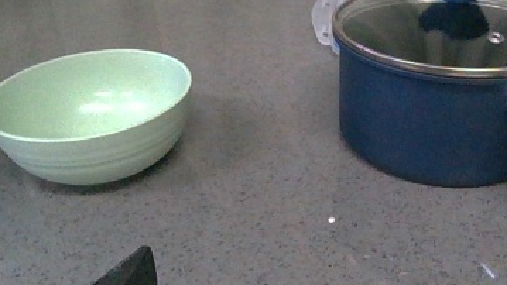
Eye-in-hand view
(1) How far in front of the end effector tip, along its axis, is the green bowl at <84, 119>?
Solution: 30.4 cm or so.
(2) Relative to my gripper, is the green bowl at <84, 119> on the left or the right?
Solution: Pretty sure it's left.
